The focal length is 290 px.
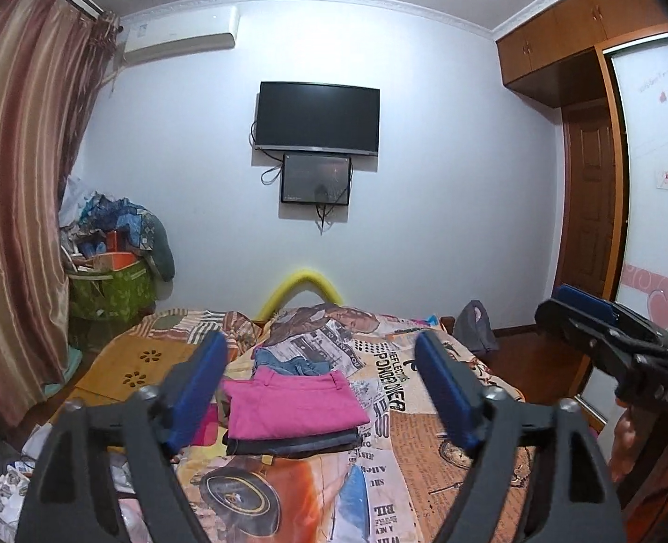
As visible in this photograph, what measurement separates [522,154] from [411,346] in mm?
1894

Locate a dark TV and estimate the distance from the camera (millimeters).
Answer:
(318,116), 1482 millimeters

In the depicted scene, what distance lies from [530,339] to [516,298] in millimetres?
408

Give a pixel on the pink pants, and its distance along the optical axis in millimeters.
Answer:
(294, 404), 513 millimeters

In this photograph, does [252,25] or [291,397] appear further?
[252,25]

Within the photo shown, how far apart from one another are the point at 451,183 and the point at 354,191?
2.215ft

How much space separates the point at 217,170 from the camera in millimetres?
1547

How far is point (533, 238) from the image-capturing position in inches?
76.22

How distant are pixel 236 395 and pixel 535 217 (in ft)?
7.84

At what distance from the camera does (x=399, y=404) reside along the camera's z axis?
22.63 inches

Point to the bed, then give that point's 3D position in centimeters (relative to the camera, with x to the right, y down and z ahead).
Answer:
[417, 452], at (15.9, 33.9, 44.4)

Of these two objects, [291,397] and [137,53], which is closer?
[291,397]

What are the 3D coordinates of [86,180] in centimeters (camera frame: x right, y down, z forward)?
(-175.0, -62.3, 139.4)

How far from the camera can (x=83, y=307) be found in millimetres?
1167

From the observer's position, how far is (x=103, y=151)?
1379mm

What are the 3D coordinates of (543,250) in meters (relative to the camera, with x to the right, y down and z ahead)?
(1.792, -0.154, 1.979)

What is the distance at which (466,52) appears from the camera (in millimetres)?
1510

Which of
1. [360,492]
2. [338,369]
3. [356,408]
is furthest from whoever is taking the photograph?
[338,369]

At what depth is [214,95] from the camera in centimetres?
142.6

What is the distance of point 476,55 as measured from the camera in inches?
59.91
